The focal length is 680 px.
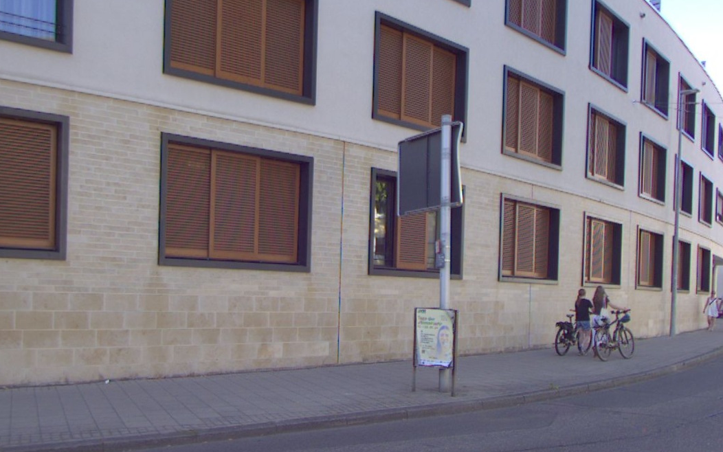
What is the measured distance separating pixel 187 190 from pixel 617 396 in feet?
24.8

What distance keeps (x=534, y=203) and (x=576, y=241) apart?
85.4 inches

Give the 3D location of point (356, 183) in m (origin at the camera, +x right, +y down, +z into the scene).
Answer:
(-0.12, -0.80, 13.55)

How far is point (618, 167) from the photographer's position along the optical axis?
2257 centimetres

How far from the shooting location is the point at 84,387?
8.79m

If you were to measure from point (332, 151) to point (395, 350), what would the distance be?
420cm

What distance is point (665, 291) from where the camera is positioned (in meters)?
26.6

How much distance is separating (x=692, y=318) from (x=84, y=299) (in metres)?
28.3

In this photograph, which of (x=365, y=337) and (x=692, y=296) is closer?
(x=365, y=337)

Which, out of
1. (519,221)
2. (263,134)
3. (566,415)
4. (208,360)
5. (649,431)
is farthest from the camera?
(519,221)

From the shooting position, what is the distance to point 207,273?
37.2 feet

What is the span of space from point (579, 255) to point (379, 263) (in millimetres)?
9190

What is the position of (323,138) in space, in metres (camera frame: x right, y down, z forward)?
(-0.75, -1.59, 13.11)

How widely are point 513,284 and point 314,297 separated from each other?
667cm

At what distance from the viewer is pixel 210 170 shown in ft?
38.3

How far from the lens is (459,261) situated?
1581cm

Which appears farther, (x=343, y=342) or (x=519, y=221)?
(x=519, y=221)

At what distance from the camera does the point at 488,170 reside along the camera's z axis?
55.0ft

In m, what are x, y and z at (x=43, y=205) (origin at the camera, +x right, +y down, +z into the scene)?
(-4.81, -0.32, 9.96)

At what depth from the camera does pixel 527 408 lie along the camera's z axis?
9243 mm

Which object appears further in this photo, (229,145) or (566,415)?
(229,145)

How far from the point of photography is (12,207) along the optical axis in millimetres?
9712

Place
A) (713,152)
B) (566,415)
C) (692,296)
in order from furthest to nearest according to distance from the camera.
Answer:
1. (713,152)
2. (692,296)
3. (566,415)
